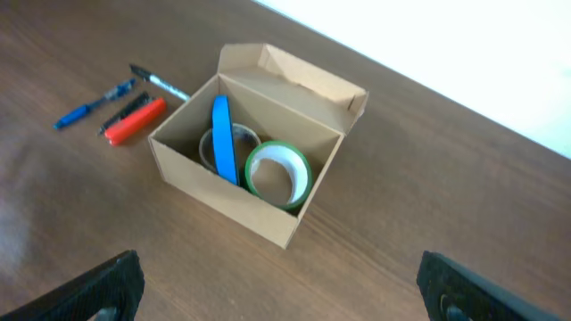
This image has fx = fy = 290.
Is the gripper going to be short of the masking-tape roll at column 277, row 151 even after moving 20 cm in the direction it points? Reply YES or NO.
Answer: YES
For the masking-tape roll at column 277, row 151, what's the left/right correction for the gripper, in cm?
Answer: Left: 1.0 cm
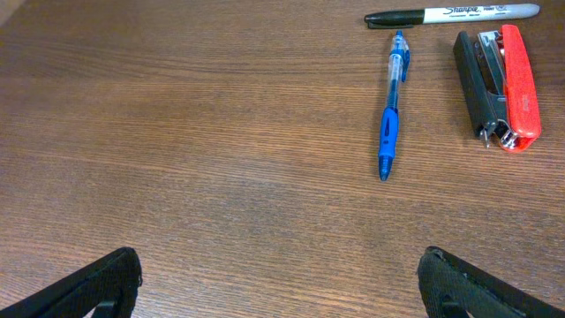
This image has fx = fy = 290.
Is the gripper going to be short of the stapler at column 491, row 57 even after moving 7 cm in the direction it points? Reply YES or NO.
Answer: YES
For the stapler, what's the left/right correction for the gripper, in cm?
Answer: Right: 15.1 cm
